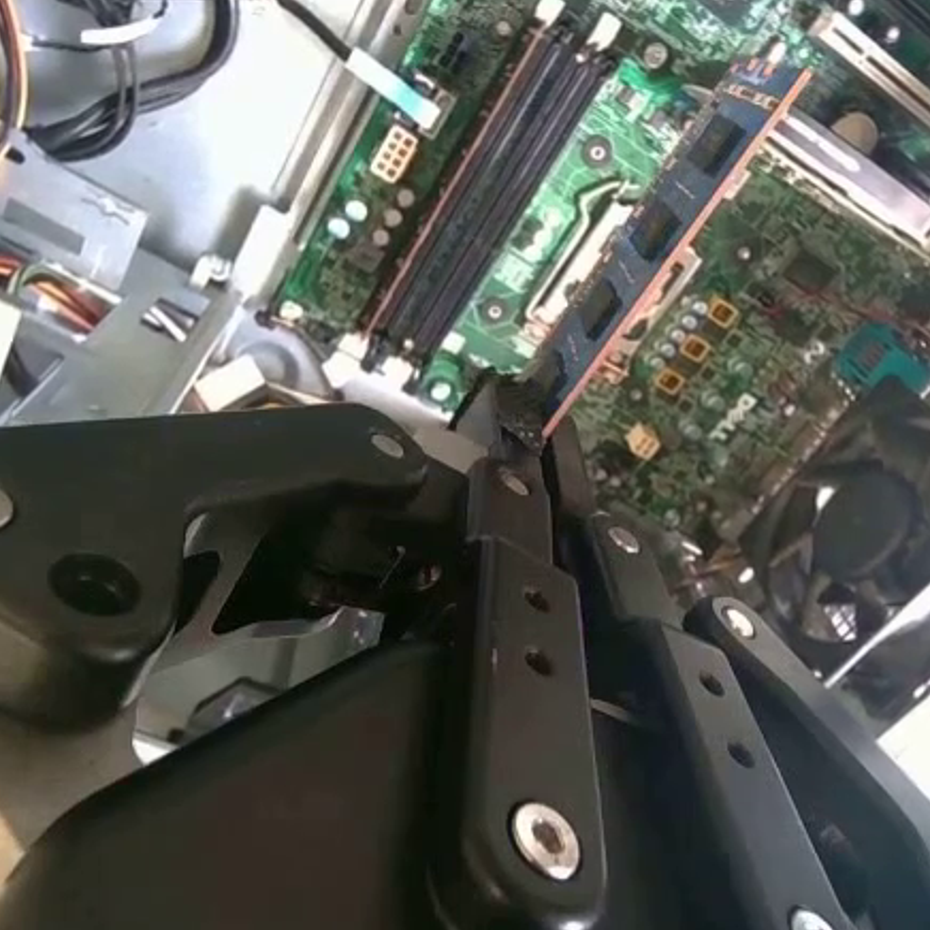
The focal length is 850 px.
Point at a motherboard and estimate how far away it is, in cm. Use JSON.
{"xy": [459, 231], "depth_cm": 33.1}
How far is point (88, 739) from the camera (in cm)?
6.8
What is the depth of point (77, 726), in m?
0.068
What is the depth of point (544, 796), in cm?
6.7
